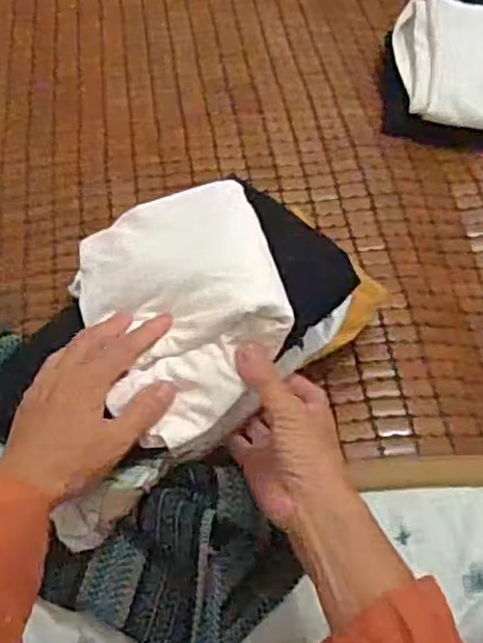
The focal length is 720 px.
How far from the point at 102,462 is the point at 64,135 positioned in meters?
0.446

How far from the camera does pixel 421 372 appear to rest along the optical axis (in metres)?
0.604

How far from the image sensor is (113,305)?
516 mm

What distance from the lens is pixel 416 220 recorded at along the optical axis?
0.704 metres

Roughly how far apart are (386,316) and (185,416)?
0.785 ft

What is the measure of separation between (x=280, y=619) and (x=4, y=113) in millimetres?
593

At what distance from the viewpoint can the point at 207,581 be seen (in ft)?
1.563

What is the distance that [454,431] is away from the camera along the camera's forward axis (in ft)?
1.894

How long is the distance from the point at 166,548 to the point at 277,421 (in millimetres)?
121

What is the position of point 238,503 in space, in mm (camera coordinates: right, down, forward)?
(-4, 128, 502)

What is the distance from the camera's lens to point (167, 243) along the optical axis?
0.507 m

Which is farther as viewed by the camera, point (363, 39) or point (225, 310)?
point (363, 39)

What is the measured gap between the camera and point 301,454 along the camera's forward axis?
0.443 metres

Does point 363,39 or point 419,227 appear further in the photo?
point 363,39

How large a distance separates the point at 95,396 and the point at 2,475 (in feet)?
0.274

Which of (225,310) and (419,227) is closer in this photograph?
(225,310)

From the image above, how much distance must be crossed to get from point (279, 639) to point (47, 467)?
0.776 feet

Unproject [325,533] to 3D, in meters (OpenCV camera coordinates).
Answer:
(0.047, 0.125, 0.425)

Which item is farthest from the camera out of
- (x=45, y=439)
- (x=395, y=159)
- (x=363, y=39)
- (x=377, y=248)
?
(x=363, y=39)

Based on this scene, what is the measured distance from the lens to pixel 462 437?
1.889ft

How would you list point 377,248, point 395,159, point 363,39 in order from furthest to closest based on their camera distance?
point 363,39 → point 395,159 → point 377,248

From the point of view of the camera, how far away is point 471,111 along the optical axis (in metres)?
0.753

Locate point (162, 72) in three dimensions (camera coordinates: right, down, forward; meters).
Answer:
(-0.095, -0.290, 0.834)
